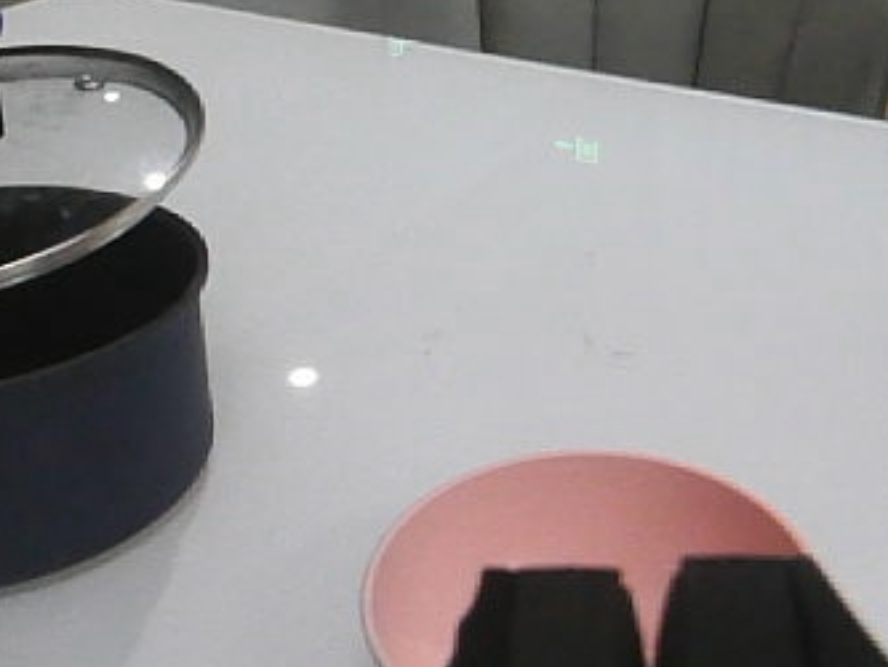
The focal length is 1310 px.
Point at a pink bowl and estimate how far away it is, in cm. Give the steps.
Pixel: (630, 513)
Edges: (364, 615), (763, 505)
Span in pixels = sqrt((763 - 364)**2 + (615 - 505)**2) = 414 px
Actual span ~ 13.0 cm
Depth = focal length * actual span / span in pixels = 1310 * 13.0 / 414 = 41.1 cm
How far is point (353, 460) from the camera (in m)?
0.534
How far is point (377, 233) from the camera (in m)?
0.727
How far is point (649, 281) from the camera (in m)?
0.690
